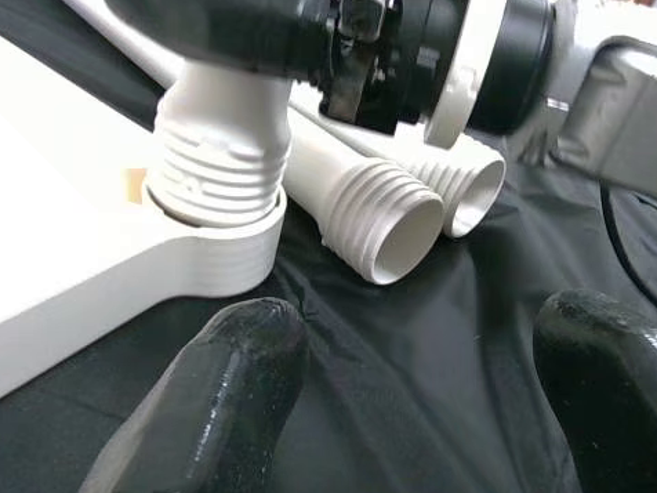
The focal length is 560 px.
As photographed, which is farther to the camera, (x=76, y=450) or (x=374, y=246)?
(x=374, y=246)

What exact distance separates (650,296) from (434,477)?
189 mm

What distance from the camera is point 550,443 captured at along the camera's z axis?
216 mm

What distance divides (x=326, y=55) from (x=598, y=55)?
0.265 ft

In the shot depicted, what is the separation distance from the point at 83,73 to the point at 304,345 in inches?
12.26

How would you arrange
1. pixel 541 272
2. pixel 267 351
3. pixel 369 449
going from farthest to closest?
pixel 541 272 > pixel 369 449 > pixel 267 351

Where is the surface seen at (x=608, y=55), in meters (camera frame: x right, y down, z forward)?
(0.083, -0.056, 0.165)

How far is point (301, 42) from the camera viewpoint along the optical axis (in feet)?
0.52

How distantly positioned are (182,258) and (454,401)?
12.3 cm

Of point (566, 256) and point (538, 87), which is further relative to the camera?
point (566, 256)

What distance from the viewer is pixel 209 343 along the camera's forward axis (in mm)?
80

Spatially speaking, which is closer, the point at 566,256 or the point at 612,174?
the point at 612,174

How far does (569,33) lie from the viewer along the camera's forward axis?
16.4 cm

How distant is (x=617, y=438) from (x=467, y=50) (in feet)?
0.39

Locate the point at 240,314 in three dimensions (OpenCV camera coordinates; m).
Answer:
(-0.014, 0.011, 0.091)

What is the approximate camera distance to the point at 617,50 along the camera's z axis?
16.5 cm

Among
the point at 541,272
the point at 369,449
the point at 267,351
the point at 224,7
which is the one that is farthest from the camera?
the point at 541,272

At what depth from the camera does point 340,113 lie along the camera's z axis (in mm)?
175

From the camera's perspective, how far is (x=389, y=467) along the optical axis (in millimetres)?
201

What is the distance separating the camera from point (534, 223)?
344mm

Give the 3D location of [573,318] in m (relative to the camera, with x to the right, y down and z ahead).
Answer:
(0.037, 0.011, 0.084)

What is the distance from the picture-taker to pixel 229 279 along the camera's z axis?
9.46 inches

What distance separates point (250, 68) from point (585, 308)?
0.397ft
